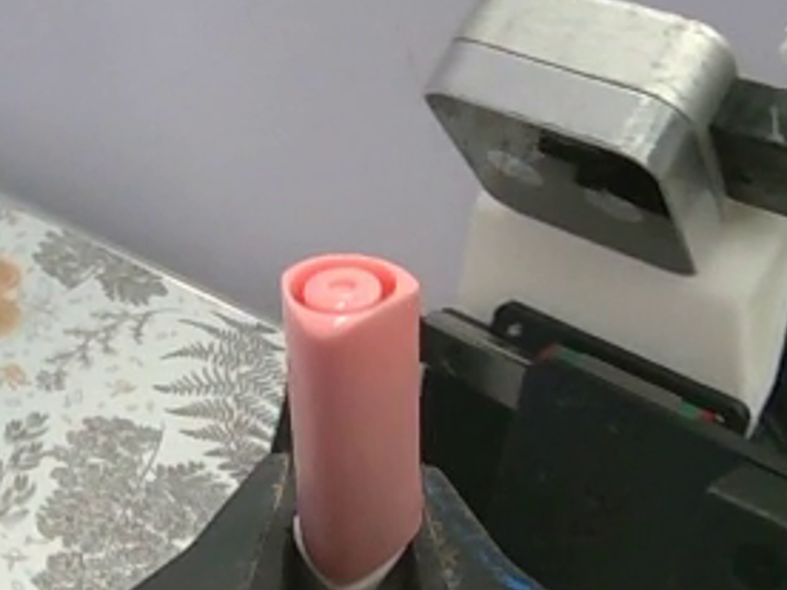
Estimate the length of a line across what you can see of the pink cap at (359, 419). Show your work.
Physical span: about 1.2 cm
Opposite edges: (293, 422), (418, 418)
Span in pixels = sqrt((418 - 293)^2 + (422 - 418)^2) = 125 px
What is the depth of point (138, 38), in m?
0.738
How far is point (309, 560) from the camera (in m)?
0.112
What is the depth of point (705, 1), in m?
0.647
